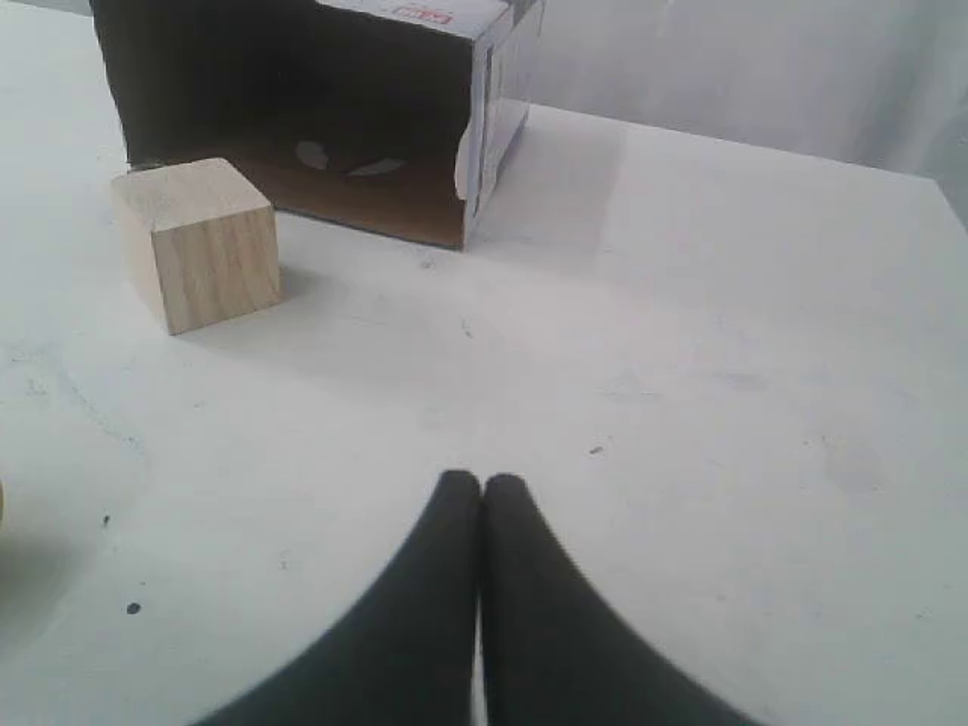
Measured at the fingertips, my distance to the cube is 11 inches.
